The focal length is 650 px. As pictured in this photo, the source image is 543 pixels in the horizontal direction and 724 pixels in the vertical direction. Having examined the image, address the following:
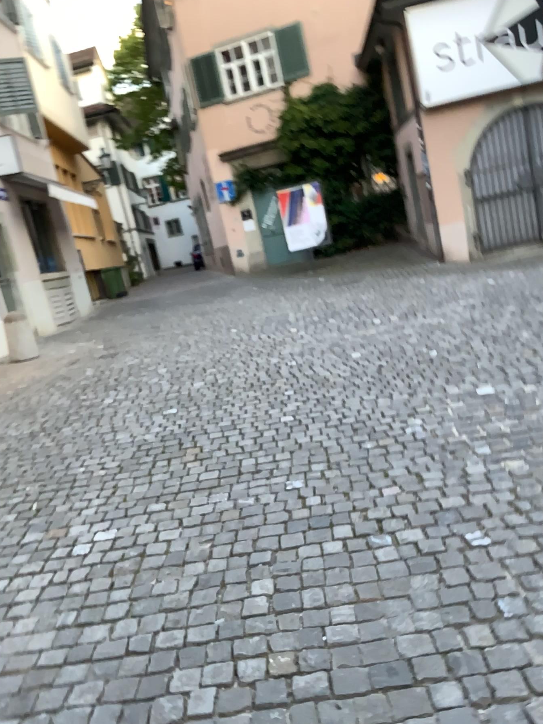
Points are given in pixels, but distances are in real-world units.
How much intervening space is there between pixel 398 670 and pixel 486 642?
0.93 ft

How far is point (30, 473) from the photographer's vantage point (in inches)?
167

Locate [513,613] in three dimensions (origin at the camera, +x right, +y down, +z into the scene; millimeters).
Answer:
(773, 802, 2084)

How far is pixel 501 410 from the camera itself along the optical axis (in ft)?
12.8

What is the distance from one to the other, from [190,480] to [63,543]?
79 cm

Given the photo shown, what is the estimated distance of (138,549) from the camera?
296 centimetres

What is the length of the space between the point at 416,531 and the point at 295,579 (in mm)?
557

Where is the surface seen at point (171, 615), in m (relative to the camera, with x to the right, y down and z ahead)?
(-0.37, 0.94, 2.40)

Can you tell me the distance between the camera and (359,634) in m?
2.11

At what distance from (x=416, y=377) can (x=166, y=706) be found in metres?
3.36

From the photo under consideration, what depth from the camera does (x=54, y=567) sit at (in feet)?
9.63

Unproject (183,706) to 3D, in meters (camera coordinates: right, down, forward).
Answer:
(-0.26, 1.03, 1.94)

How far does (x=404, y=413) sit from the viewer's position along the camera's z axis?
163 inches

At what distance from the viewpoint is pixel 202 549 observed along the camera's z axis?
9.37ft

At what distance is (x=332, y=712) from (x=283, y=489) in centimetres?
158

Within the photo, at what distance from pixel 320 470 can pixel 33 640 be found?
1636 millimetres

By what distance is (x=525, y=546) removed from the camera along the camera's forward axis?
242cm

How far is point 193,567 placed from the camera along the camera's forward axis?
2.72 m
